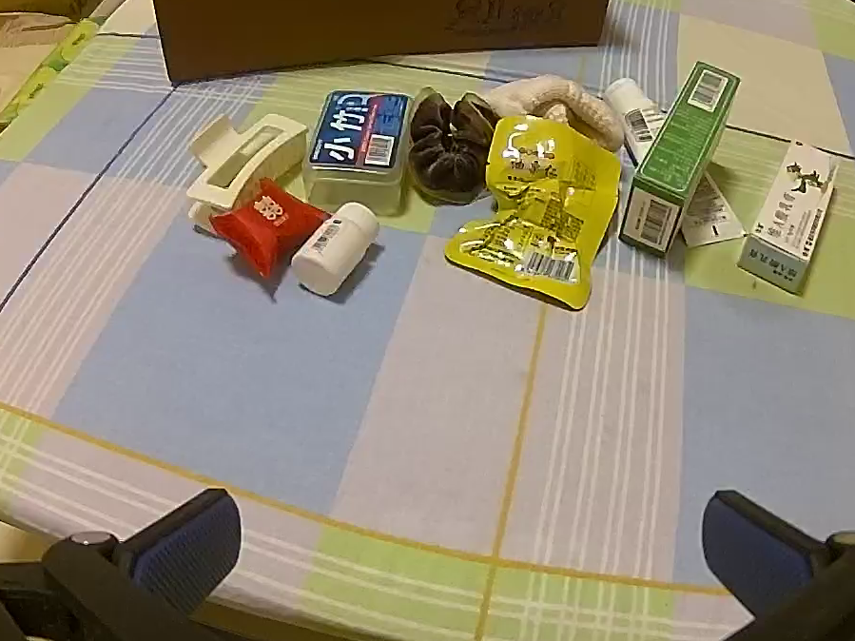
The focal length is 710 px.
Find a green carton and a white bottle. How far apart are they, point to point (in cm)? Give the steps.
Green carton: pixel (683, 156), depth ≈ 36.2 cm
White bottle: pixel (333, 249), depth ≈ 34.4 cm
Offset across the image ≈ 18.9 cm
Depth offset = 36.2 − 34.4 = 1.8 cm
Total distance = √(offset across the image² + depth offset²) = √(18.9² + 1.8²) = 19.0 cm
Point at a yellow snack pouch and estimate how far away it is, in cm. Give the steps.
Position in the image: (535, 211)
Edges: (486, 185), (607, 232)
Span in the image = √((607 − 486)² + (232 − 185)²) = 130 px
True span ≈ 7.3 cm
Distance from the camera = focal length × true span ÷ span in the image = 710 × 7.3 ÷ 130 = 39.9 cm
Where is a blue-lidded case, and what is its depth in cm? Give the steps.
Position in the image: (359, 150)
Edges: (311, 146), (406, 155)
Span in the image = √((406 − 311)² + (155 − 146)²) = 95 px
True span ≈ 5.4 cm
Distance from the camera = focal length × true span ÷ span in the image = 710 × 5.4 ÷ 95 = 40.4 cm
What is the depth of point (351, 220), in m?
0.36
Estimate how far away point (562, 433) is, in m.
0.32
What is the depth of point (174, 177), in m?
0.41
